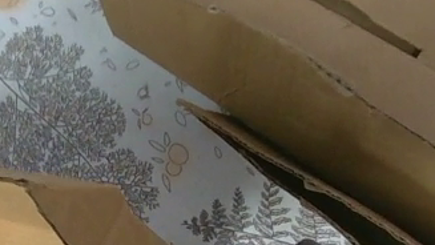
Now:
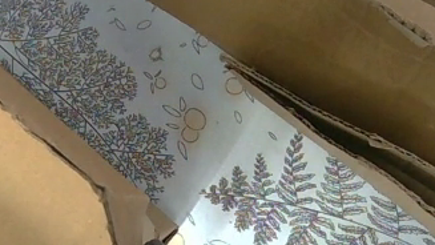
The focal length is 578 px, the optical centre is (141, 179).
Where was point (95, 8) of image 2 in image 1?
[89, 49]
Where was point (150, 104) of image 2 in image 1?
[138, 139]
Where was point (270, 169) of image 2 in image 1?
[248, 203]
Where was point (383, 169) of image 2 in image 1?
[321, 211]
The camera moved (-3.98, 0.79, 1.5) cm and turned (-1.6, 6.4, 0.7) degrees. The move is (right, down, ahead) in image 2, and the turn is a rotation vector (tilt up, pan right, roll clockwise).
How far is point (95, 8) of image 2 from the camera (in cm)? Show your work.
Match in image 1: (89, 49)
Lens distortion: small
Corrected for the turn = (89, 49) rotated by (1.6, -6.4, -0.7) degrees = (21, 31)
Shift in x = 21 − 95 = -74 px
Pixels from centre = 21 − 141 = -120 px
Depth = (focal length × move right − pixels from centre × move ahead) / shift = (578 × (-3.98) − (-120) × 1.5) / (-74) = (-2300.44 − (-180)) / (-74) = -2120.44 / (-74) = 28.7 cm
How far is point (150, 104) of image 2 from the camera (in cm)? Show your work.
Match in image 1: (138, 139)
Lens distortion: small
Corrected for the turn = (138, 139) rotated by (1.6, -6.4, -0.7) degrees = (72, 123)
Shift in x = 72 − 150 = -78 px
Pixels from centre = 72 − 141 = -69 px
Depth = (focal length × move right − pixels from centre × move ahead) / shift = (578 × (-3.98) − (-69) × 1.5) / (-78) = (-2300.44 − (-103.5)) / (-78) = -2196.94 / (-78) = 28.2 cm
